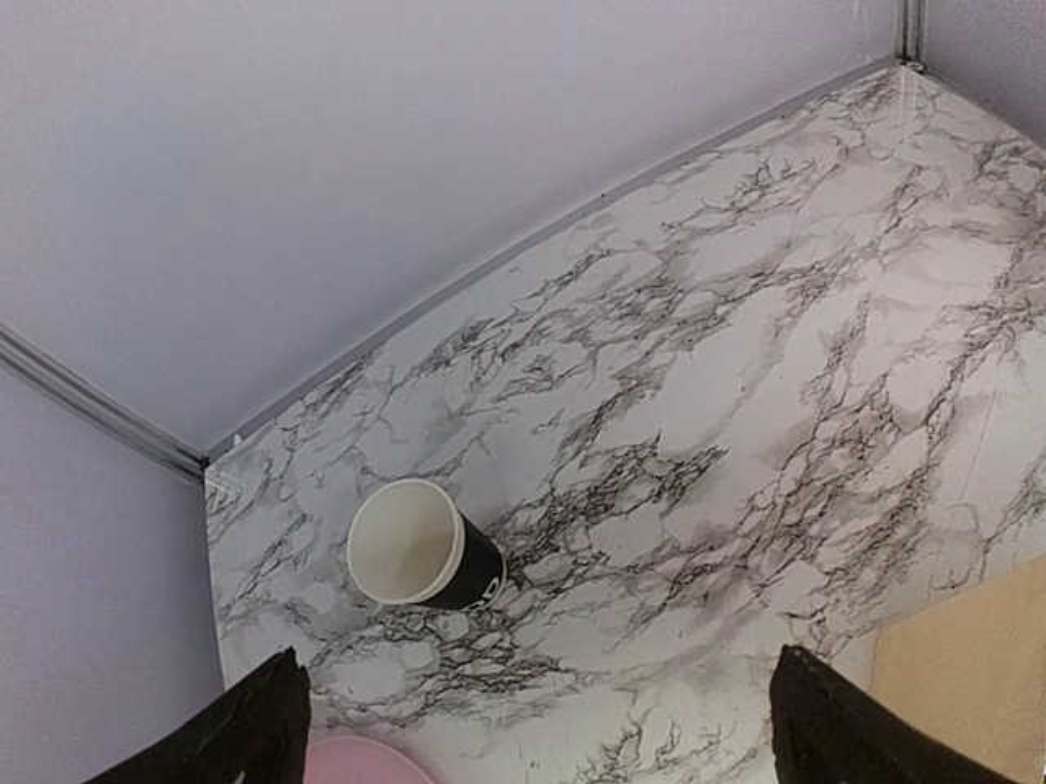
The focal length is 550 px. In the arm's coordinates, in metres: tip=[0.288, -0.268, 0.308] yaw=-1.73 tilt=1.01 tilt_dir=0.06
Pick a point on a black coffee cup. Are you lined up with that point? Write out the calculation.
Black coffee cup: pixel (415, 551)
Spot straight below the gripper: (687, 692)
Offset right in the image ≈ -0.158 m
Offset up in the image ≈ 0.097 m
Image right, in the arm's axes = (cos(yaw), sin(yaw)) = (cos(-1.73), sin(-1.73)) = (-0.159, -0.987)
Image up, in the arm's axes = (-sin(yaw), cos(yaw)) = (0.987, -0.159)
Move = offset right × image right + offset up × image up = -0.158 × (-0.159, -0.987) + 0.097 × (0.987, -0.159) = (0.121, 0.141) m
Target = tip + move = (0.288, -0.268) + (0.121, 0.141) = (0.409, -0.127) m
Distance to move = √(0.121² + 0.141²) = 0.186 m
Lined up (within 0.02 m)? 0.186 ≥ 0.02, so no
